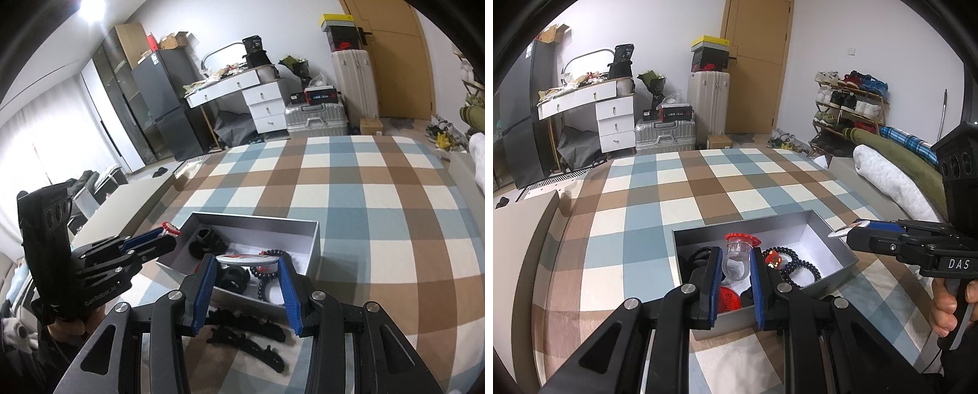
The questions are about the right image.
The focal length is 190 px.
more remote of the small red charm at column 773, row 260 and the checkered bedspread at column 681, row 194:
checkered bedspread
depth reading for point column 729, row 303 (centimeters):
18
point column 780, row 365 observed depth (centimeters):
13
